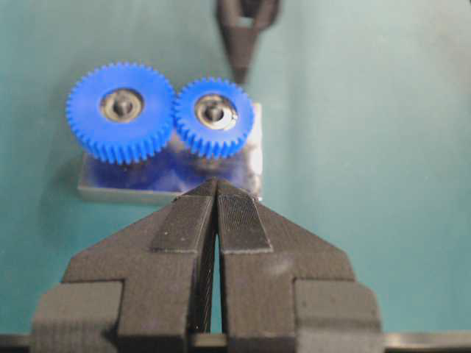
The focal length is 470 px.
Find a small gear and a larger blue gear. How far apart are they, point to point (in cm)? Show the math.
Small gear: at (213, 110), depth: about 33.7 cm
Larger blue gear: at (113, 143), depth: about 32.5 cm
Gap in the image plane: about 7.3 cm
Depth gap = 33.7 - 32.5 = 1.2 cm
Distance = sqrt(gap in the image plane^2 + depth gap^2) = sqrt(7.3^2 + 1.2^2) = 7.4 cm
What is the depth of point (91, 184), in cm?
36.4
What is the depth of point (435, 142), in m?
0.434
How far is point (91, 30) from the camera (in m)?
0.472
